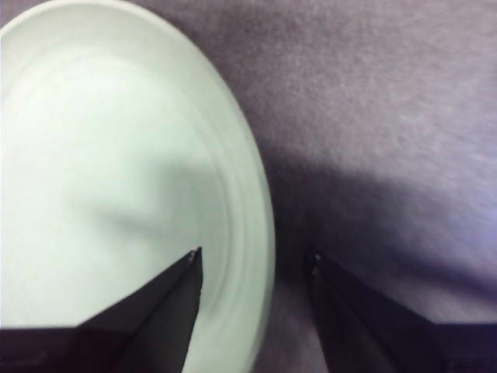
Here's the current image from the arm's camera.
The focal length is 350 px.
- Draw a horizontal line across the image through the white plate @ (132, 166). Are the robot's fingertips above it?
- No.
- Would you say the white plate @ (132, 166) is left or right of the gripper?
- Left.
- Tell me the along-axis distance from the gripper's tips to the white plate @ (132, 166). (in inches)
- 1.3in.
